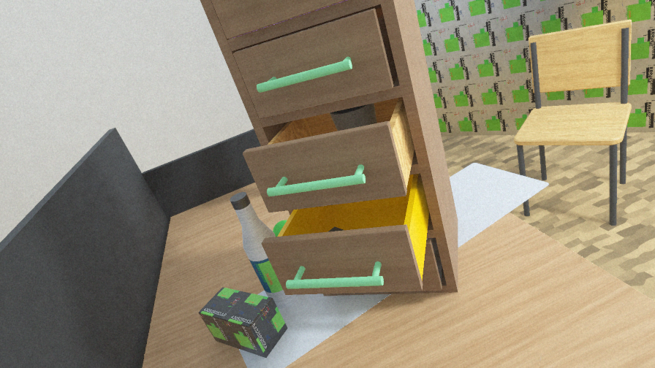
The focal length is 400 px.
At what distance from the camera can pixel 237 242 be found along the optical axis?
1016 mm

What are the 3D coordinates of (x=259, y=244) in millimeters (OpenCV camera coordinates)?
(-116, 104, 683)

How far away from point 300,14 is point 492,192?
1.932 feet

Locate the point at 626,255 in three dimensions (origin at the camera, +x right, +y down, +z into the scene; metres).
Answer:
(1.294, 0.311, 1.719)

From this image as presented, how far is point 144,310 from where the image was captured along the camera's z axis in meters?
0.862

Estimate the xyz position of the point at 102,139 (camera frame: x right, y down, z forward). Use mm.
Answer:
(-594, -117, 1050)

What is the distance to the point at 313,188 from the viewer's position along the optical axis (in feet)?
1.541

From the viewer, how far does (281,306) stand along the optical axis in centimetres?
74.1

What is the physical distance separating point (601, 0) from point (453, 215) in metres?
2.319

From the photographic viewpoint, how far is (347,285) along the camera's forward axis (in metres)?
0.474

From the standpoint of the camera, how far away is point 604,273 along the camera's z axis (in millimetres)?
592

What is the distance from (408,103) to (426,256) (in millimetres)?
244

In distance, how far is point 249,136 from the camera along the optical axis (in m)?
1.273

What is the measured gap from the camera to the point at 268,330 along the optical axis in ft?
2.144

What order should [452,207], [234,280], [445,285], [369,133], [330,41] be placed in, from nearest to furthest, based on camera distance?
[369,133] < [330,41] < [445,285] < [452,207] < [234,280]

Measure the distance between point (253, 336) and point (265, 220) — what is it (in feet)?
1.542

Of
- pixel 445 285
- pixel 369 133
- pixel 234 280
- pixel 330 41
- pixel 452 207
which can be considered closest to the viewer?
pixel 369 133

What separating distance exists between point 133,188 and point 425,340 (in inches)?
35.16

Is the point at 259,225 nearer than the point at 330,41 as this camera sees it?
No

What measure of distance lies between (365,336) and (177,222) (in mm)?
822

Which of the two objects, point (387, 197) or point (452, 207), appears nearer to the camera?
point (387, 197)

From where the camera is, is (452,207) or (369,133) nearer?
(369,133)

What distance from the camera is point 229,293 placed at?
0.710m
